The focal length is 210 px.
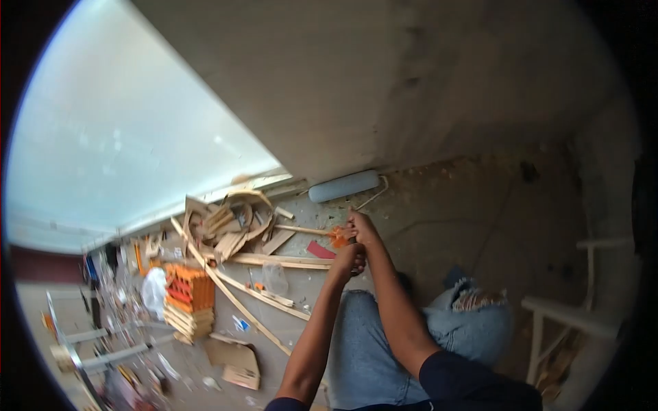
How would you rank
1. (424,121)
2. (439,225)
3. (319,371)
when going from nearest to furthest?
1. (319,371)
2. (424,121)
3. (439,225)

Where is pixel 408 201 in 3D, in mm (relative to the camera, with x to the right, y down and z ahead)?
(287, -18, 714)

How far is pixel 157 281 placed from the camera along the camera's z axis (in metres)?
0.738

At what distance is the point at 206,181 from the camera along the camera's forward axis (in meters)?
0.659

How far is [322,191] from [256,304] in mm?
502

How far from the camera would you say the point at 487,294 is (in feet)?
0.806

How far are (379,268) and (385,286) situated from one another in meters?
0.043

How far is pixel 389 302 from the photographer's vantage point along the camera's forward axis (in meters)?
0.399

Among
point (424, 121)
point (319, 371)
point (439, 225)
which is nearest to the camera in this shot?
point (319, 371)

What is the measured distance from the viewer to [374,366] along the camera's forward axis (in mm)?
352

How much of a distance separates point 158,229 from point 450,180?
132.7cm

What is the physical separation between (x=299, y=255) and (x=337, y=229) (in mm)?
163

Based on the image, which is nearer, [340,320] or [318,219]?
[340,320]

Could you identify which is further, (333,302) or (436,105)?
(333,302)

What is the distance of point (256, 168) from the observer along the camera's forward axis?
65.9 centimetres

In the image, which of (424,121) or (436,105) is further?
(424,121)

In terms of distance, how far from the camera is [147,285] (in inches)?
29.20

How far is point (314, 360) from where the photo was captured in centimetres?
32.2

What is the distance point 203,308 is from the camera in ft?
2.175

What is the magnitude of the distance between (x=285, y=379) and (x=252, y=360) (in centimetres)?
48.3

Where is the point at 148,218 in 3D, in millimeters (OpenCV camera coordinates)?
(-884, 60, 753)

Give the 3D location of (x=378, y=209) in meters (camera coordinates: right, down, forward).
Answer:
(0.179, 0.009, 0.736)

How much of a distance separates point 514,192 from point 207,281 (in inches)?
51.51
